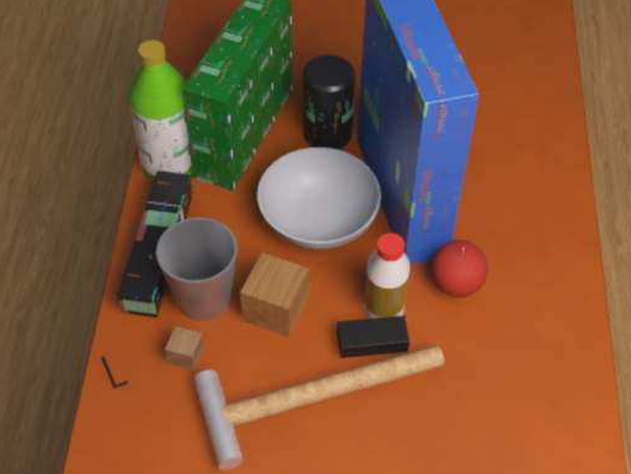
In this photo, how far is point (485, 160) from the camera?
145.1cm

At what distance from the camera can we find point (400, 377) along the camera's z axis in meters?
1.240

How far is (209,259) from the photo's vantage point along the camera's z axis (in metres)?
1.306

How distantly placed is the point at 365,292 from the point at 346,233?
11.5 centimetres

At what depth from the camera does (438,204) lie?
1.261 meters

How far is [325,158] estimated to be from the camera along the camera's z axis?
4.604 feet

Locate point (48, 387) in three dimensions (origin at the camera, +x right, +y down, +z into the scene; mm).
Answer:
(-497, 279, 2069)

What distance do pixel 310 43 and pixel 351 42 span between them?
0.194 ft

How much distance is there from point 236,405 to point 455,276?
0.294 m

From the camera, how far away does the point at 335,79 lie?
1368 mm

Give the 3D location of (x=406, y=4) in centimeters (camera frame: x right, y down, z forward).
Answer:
(10.1, -25.8, 120.2)

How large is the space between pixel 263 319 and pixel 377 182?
0.230 meters

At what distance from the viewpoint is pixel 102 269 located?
2230mm

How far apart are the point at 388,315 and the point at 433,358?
78mm

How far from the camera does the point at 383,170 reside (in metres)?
1.353

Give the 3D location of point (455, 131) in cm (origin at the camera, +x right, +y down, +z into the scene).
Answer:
(15.0, -11.3, 116.1)

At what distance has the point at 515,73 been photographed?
155.1cm
